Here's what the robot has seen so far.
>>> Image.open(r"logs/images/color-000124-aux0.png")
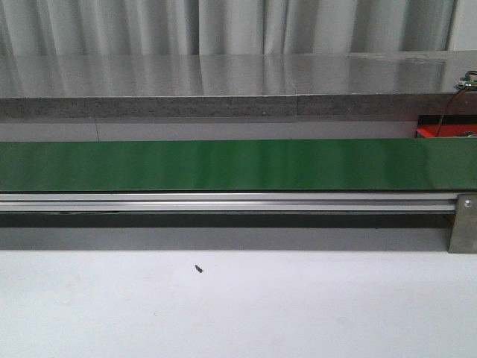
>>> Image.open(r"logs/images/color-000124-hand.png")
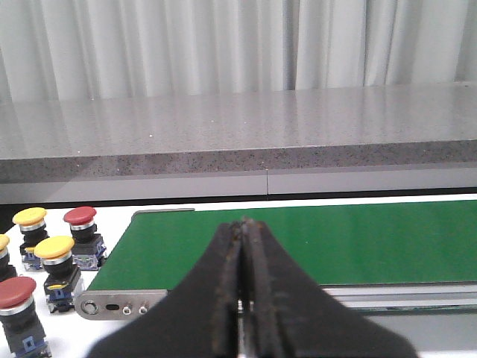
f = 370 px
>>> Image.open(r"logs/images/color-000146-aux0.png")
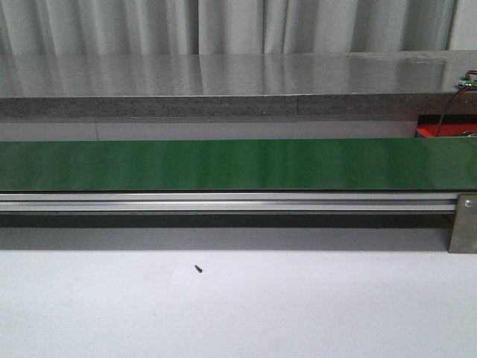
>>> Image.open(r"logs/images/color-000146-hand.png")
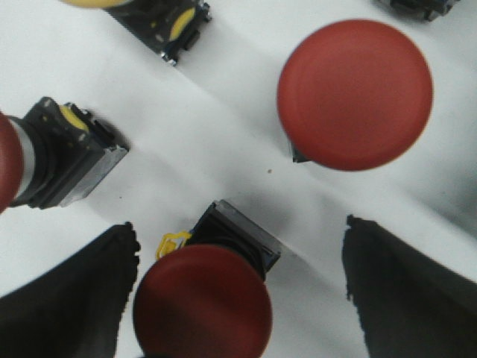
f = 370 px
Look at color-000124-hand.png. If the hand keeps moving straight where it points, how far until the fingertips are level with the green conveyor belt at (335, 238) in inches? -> 9.1 inches
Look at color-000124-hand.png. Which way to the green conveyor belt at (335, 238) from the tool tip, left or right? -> right
